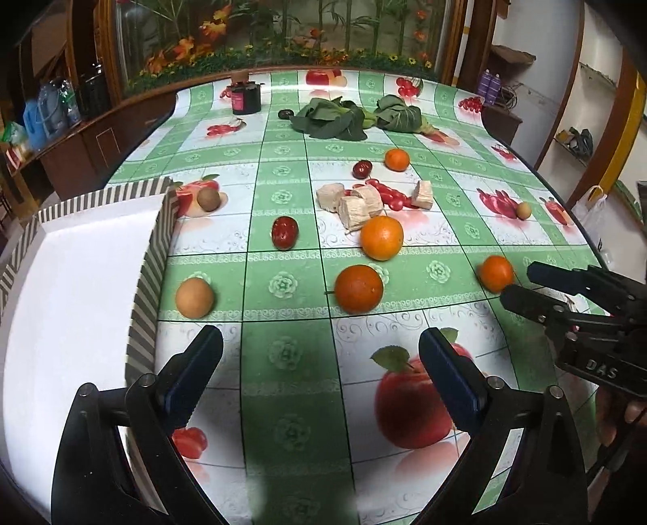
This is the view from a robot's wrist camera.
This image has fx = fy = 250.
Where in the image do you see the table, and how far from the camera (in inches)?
x=283, y=444, 4.3 inches

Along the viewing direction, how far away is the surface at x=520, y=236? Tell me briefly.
9.1 inches, roughly.

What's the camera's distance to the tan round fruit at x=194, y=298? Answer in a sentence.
Its depth is about 5.5 inches.

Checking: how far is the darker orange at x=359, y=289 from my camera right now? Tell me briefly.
5.7 inches or so.

